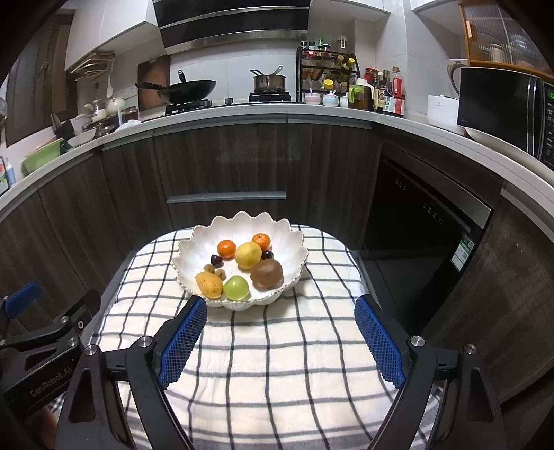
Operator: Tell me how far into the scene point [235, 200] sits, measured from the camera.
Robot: Roughly 0.957 meters
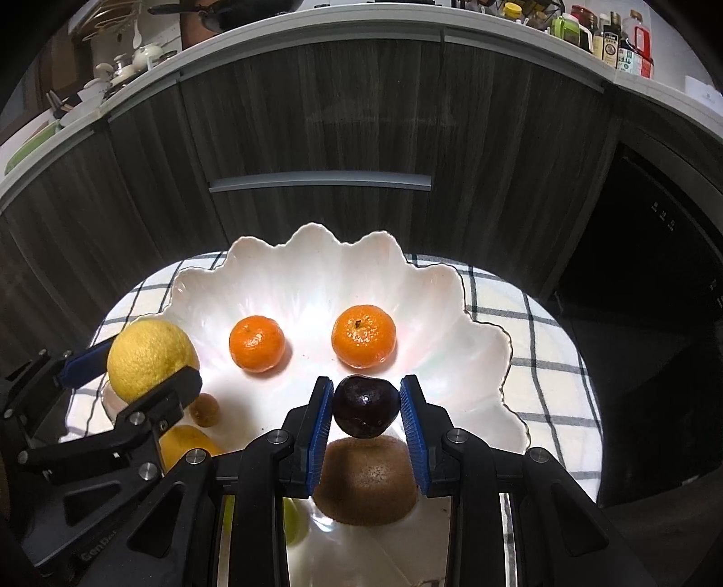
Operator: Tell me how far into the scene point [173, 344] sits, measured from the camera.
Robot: Roughly 0.114 meters
